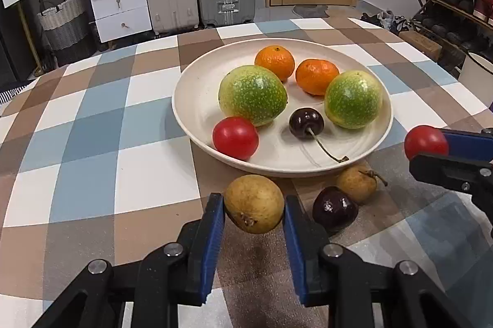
- Give your best guess for how wide the small brown fruit at pixel 254,202 is.
[A] 1.5cm
[B] 2.6cm
- B
- the small brown fruit at pixel 254,202 or the plate at pixel 281,155 nearer to camera
[A] the small brown fruit
[B] the plate
- A
